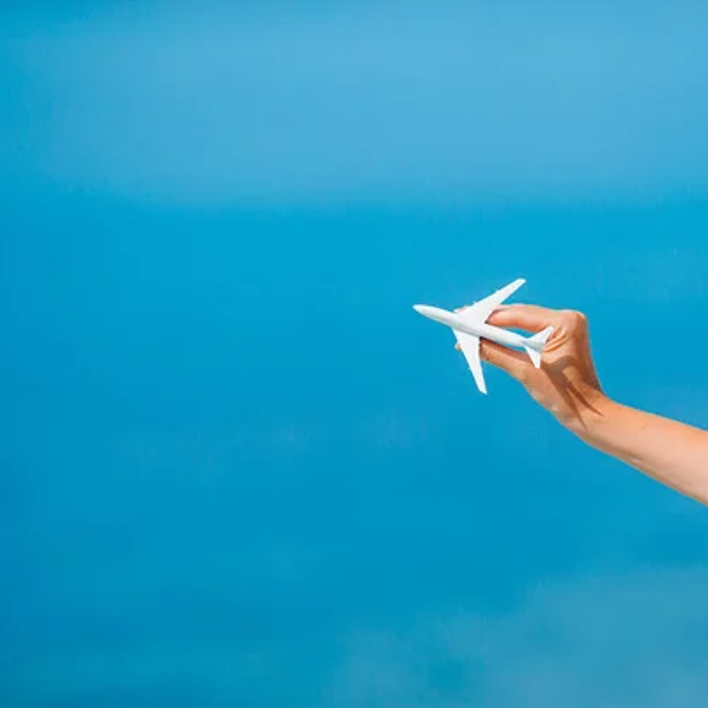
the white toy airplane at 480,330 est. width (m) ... 0.10
